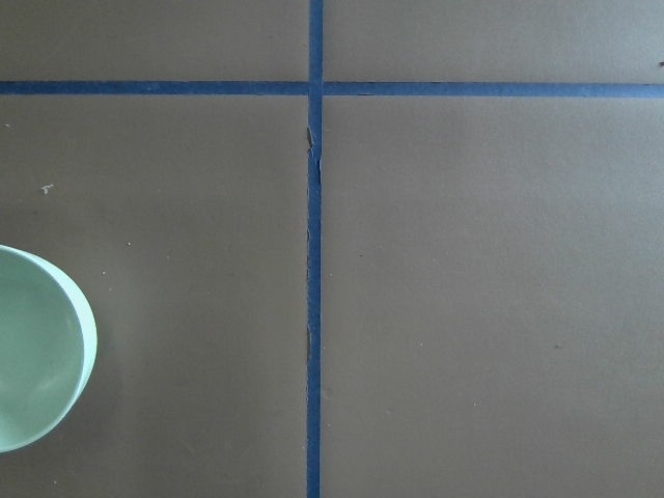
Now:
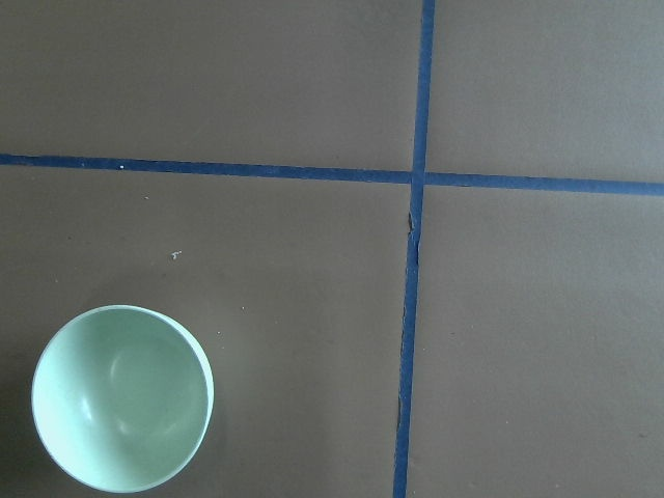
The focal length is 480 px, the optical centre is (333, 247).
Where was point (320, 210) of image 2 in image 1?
[208, 129]
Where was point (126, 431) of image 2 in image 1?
[5, 387]
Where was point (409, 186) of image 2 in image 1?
[306, 97]
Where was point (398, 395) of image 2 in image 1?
[307, 326]
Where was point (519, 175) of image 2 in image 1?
[423, 81]
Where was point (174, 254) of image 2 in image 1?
[45, 188]
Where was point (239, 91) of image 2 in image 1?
out of view
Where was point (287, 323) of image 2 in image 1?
[181, 257]
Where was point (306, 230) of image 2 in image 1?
[195, 153]
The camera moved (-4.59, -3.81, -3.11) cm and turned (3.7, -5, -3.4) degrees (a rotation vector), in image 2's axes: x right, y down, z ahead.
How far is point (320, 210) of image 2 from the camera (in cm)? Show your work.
Same point in image 1: (208, 129)
Lens distortion: small
Corrected for the turn = (208, 129) rotated by (-3.7, 5, 3.4) degrees = (259, 157)
Disparity in x = 259 - 320 = -61 px
Pixels from centre = 259 - 333 = -74 px
Depth = (focal length * move right - pixels from centre * move ahead) / disparity = (480 * (-4.59) - (-74) * (-3.11)) / (-61) = (-2203.2 - 230.14) / (-61) = -2433.34 / (-61) = 39.9 cm
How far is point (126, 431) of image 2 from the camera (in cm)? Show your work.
Same point in image 1: (5, 387)
Lens distortion: small
Corrected for the turn = (5, 387) rotated by (-3.7, 5, 3.4) degrees = (49, 395)
Disparity in x = 49 - 126 = -77 px
Pixels from centre = 49 - 333 = -284 px
Depth = (focal length * move right - pixels from centre * move ahead) / disparity = (480 * (-4.59) - (-284) * (-3.11)) / (-77) = (-2203.2 - 883.24) / (-77) = -3086.44 / (-77) = 40.1 cm
